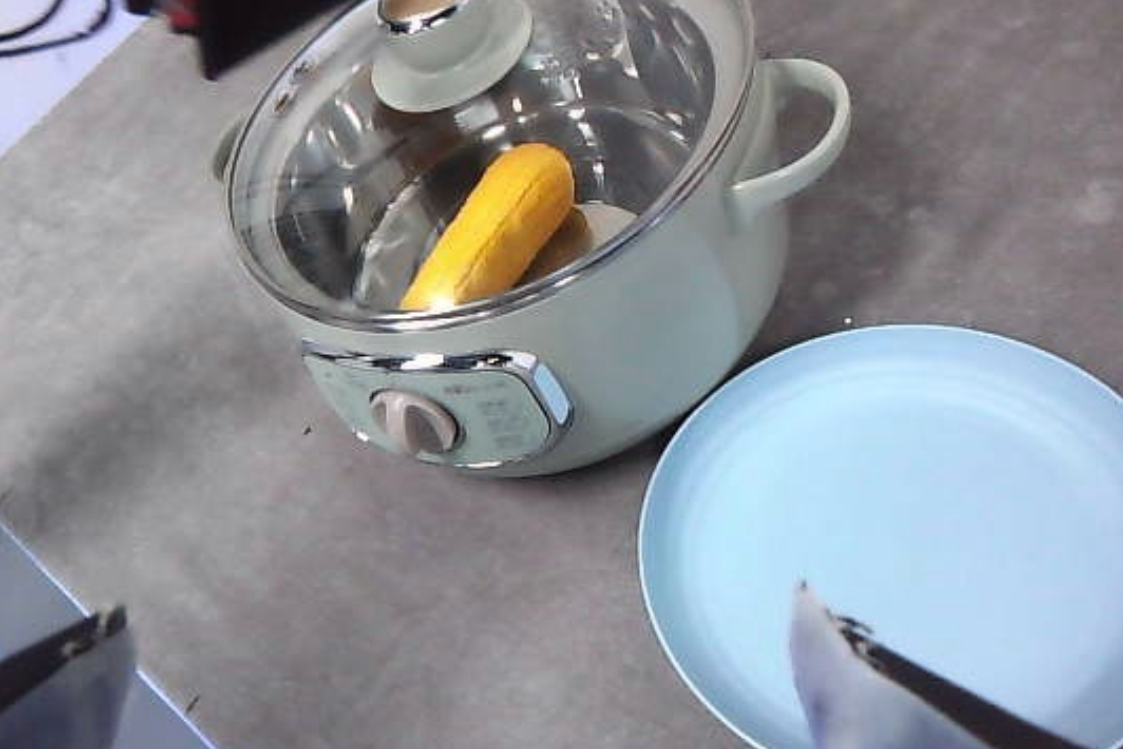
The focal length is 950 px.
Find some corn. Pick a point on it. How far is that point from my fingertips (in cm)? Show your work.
Where the fingertips would meet: at (469, 631), depth ≈ 13.4 cm
Corn: at (522, 197), depth ≈ 45.5 cm
Forward = object depth − fingertip depth = 45.5 − 13.4 = 32.1 cm
Right of the fingertips ≈ 2.5 cm
Down from the fingertips ≈ -14.6 cm
Total distance = √(forward² + right² + down²) = √(32.1² + 2.5² + (-14.6)²) = 35.4 cm
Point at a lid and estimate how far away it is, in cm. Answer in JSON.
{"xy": [611, 55], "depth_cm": 47.0}
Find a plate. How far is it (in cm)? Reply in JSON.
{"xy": [925, 471], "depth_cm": 40.1}
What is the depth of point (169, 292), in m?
0.647
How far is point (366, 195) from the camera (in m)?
0.509
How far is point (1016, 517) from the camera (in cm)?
37.8
